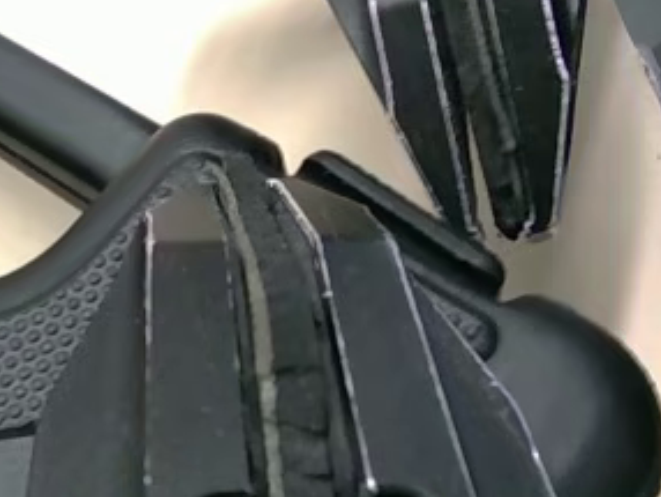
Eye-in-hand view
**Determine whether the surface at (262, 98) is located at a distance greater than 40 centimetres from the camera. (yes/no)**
No

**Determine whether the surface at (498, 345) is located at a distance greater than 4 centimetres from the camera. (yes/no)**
Yes

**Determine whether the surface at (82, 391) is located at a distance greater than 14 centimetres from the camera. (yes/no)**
No

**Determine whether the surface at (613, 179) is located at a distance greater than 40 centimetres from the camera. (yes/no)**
No

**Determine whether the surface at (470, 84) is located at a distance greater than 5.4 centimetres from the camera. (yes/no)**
Yes

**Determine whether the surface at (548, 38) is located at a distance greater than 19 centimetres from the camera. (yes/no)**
No

